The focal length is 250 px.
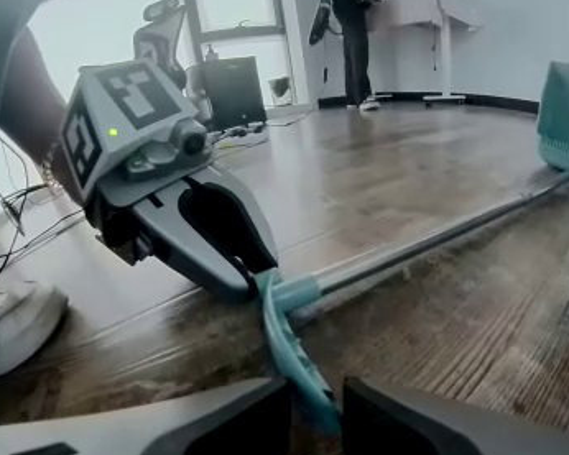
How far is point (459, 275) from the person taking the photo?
0.556 ft

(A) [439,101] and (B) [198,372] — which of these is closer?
(B) [198,372]

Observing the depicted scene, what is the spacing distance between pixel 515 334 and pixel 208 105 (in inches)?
75.35

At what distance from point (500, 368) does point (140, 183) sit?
0.861ft

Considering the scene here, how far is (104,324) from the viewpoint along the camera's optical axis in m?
0.210

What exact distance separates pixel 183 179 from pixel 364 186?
27.4cm

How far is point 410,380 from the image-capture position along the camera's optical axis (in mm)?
110

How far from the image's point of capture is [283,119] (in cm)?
197.2

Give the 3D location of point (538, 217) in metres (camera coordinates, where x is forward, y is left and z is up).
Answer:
(0.212, -0.308, 0.023)

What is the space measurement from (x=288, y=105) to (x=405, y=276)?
2.655m

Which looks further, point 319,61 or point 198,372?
point 319,61

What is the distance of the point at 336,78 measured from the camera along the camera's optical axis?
2.526 m

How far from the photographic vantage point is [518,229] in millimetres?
202

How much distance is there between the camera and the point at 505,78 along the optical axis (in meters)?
1.415

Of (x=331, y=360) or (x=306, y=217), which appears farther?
(x=306, y=217)

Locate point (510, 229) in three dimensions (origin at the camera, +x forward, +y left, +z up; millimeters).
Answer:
(206, -246, 6)

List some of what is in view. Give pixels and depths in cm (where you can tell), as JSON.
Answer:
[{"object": "teal handle grip", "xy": [286, 339]}, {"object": "metal pole", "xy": [456, 234], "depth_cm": 20.6}]

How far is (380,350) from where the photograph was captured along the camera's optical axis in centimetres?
13.2
